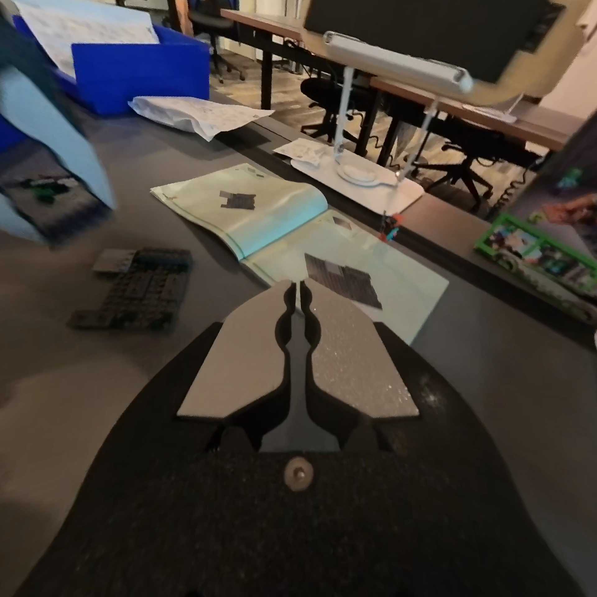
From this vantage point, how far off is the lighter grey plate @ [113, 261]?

0.259 meters

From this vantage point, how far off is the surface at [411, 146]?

2.775 meters

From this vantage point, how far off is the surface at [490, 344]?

0.267 meters

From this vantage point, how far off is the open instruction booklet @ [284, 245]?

0.314 meters

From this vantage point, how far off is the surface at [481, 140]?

1.297 meters

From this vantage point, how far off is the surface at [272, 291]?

0.115 meters

